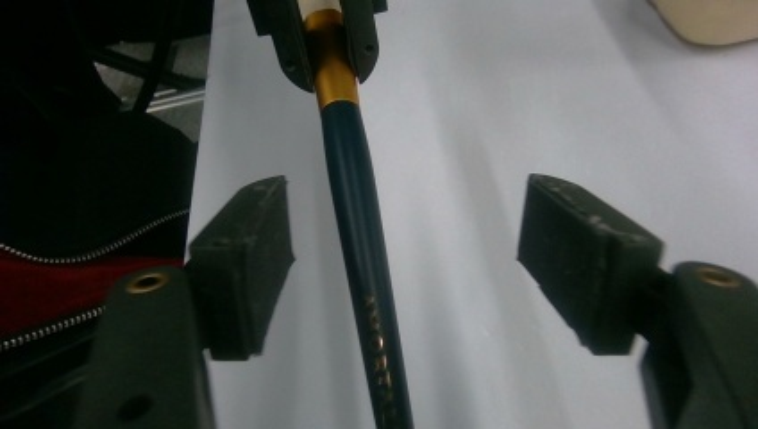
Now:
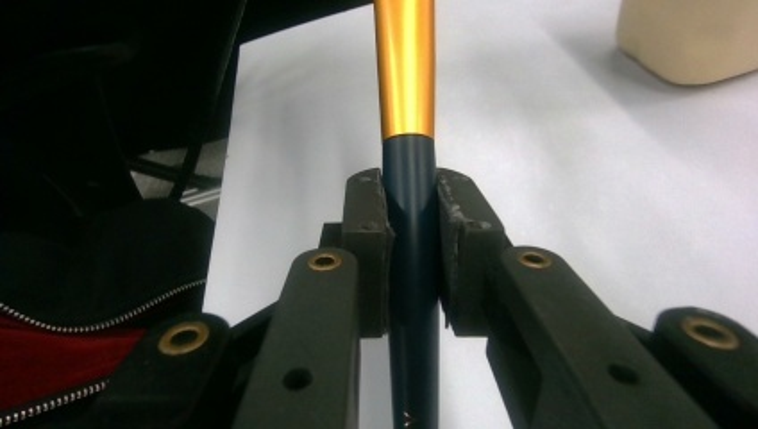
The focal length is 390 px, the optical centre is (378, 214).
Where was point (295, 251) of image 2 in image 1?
hidden
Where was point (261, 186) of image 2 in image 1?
[245, 116]
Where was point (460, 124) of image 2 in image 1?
[458, 64]
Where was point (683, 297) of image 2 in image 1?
hidden
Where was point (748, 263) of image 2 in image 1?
[709, 242]
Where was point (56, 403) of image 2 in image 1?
[51, 329]
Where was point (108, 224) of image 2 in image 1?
[82, 142]
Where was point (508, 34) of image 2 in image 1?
out of view
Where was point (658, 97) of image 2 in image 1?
[667, 54]
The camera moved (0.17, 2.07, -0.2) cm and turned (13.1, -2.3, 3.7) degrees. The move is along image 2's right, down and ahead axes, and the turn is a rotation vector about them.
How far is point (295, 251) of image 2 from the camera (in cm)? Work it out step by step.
Match in image 1: hidden, so can't triangulate
Estimated depth ≈ 23.0 cm
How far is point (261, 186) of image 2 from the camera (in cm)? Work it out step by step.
Match in image 1: (245, 116)
Lens distortion: small
With the camera's turn undone = (245, 116) rotated by (-13.1, 2.3, -3.7) degrees = (263, 216)
Disparity in y = 216 − 186 = 30 px
Pixels from centre = 216 − 214 = 2 px
Depth = (focal length × move down − pixels from centre × move ahead) / disparity = (390 × 2.07 − 2 × (-0.2)) / 30 = (807.3 − (-0.4)) / 30 = 807.7 / 30 = 26.9 cm
